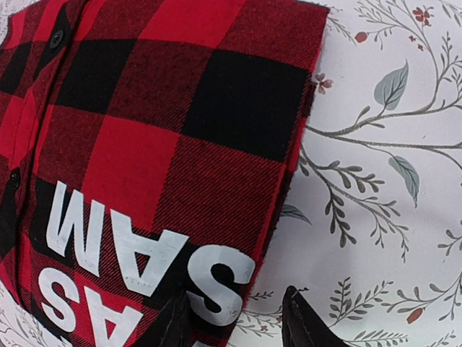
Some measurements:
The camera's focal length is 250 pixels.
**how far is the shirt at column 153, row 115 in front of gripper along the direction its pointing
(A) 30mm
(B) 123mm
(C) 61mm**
A

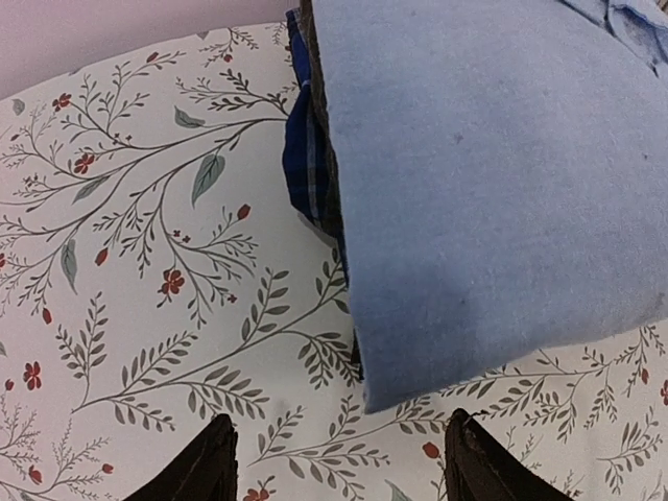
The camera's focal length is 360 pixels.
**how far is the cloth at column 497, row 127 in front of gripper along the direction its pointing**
21mm.

